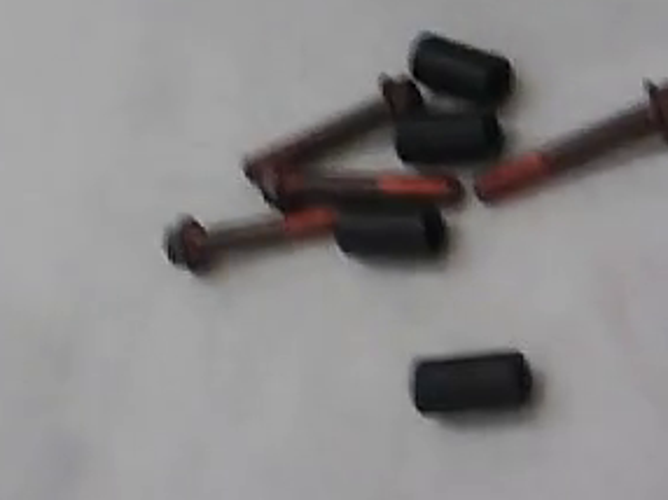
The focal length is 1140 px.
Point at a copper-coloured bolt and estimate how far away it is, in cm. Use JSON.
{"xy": [398, 99], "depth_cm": 38.2}
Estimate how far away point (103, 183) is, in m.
0.45
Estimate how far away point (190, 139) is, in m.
0.44
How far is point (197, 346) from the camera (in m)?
0.40
